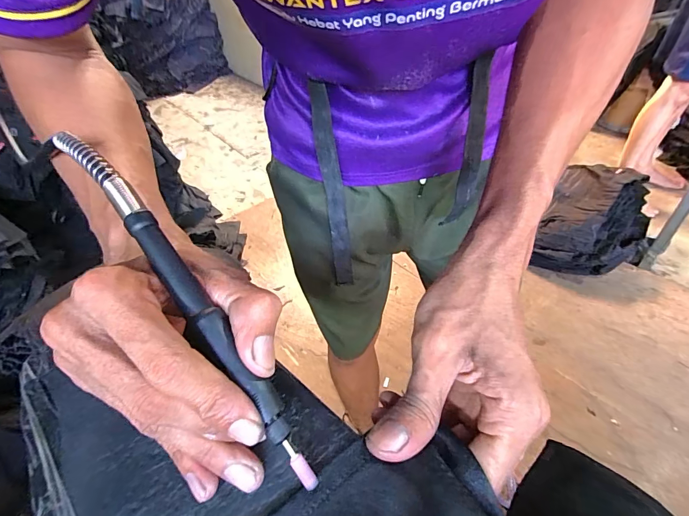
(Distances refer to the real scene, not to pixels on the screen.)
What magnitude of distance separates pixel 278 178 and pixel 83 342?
0.369m

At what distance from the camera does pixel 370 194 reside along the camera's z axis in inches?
18.36

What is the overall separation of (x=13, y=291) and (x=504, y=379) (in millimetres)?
1491

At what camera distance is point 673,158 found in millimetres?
2036

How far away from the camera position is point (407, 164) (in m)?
0.429

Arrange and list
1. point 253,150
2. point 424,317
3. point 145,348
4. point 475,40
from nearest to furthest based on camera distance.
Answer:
point 145,348 < point 424,317 < point 475,40 < point 253,150

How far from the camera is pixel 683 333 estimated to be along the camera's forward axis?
1221 mm

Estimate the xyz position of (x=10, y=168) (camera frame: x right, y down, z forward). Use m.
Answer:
(-1.150, -0.307, 1.264)

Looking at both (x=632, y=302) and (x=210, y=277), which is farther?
(x=632, y=302)

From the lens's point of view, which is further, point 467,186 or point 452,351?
point 467,186

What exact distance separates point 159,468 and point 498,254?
0.212 meters

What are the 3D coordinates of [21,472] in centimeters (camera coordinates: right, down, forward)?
(-82.0, 54.6, 93.3)

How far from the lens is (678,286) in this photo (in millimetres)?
1384

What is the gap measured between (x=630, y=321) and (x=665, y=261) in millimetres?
406

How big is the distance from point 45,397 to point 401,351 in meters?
1.110

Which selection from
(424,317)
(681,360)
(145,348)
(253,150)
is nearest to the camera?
(145,348)

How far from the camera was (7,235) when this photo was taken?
1.141 metres

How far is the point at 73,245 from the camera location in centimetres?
162.3

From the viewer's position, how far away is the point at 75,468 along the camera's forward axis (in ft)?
0.628

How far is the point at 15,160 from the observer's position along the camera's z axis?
1296 millimetres

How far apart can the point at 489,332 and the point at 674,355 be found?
137.1cm

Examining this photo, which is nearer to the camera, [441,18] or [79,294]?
[79,294]

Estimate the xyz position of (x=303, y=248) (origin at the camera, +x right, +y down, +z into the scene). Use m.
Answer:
(-0.060, -0.014, 0.532)
